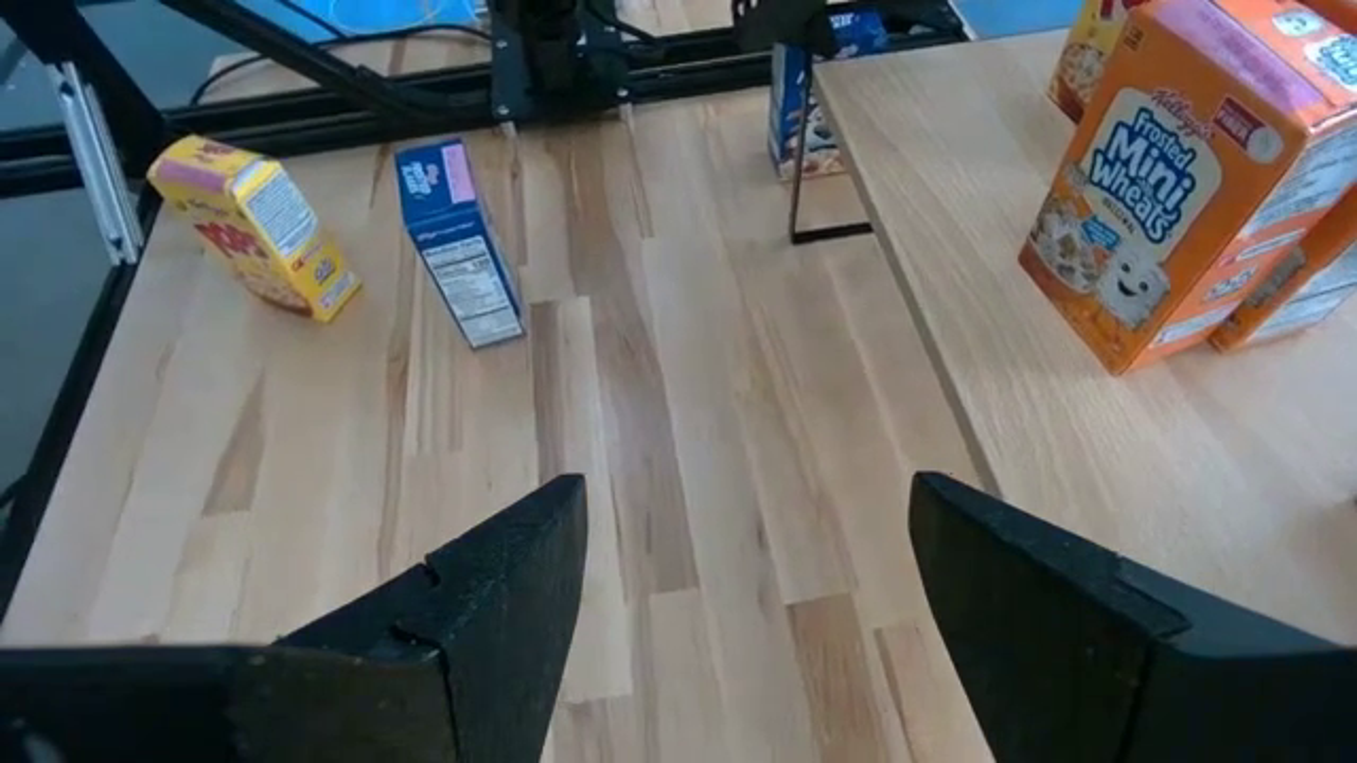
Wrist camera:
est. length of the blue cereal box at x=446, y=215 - 13.3 cm
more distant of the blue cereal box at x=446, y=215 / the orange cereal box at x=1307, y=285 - The blue cereal box
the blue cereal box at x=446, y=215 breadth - 4.4 cm
